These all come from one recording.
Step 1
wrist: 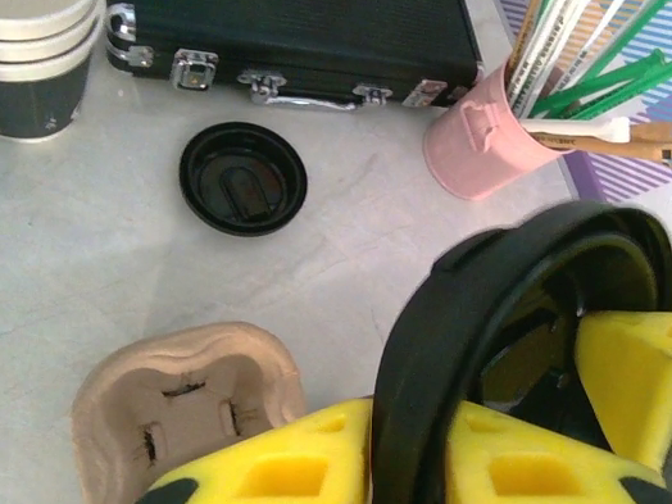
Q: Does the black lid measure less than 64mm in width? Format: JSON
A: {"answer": false}
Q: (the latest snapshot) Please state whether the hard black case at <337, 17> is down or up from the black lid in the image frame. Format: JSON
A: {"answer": "up"}
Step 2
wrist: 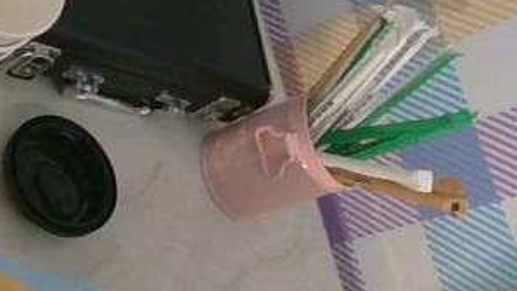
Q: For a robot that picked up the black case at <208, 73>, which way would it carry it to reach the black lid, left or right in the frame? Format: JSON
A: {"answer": "left"}
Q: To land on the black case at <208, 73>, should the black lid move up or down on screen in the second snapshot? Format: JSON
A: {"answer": "up"}
